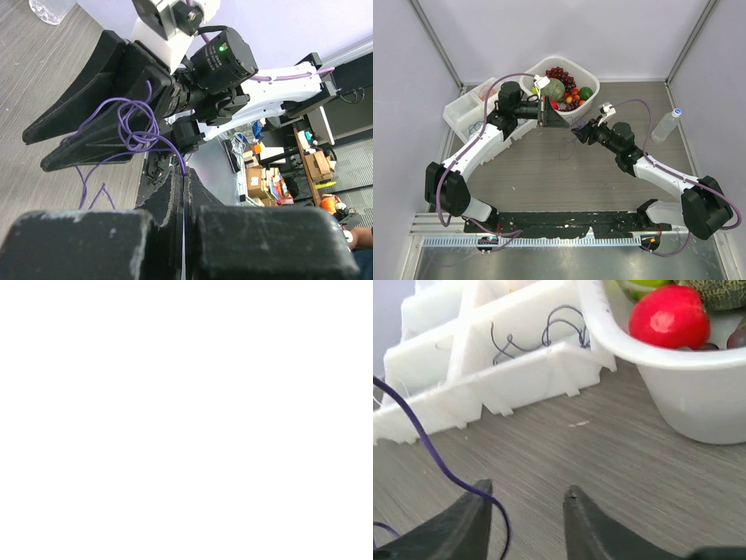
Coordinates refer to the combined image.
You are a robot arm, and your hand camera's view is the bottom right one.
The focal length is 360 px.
Q: What distance is the spot at pixel (550, 336) from the camera at? In centimeters, please. Leave out the unit.
A: 50.0
Q: How far from the spot at pixel (446, 404) is the spot at pixel (539, 430)? In centimeters, please. Leave out the unit.
A: 12.2
Q: Distance, the spot at pixel (544, 555) to the spot at pixel (487, 427)? In centimeters, please. Leave out the unit.
A: 19.5
Q: The spot at pixel (452, 383) closer than 30cm to the lens? Write 1 for yes and 0 for no.
A: 0
Q: For this image, is the spot at pixel (539, 430) less than 20cm away from the camera? Write 1 for yes and 0 for no.
A: 0
Q: quick q: the spot at pixel (544, 555) farther from cam than the spot at pixel (446, 404)? Write 1 for yes and 0 for no.
A: 0
Q: Distance, the spot at pixel (550, 336) to the spot at pixel (550, 420)? In centimeters, please. Leave out the unit.
A: 13.1
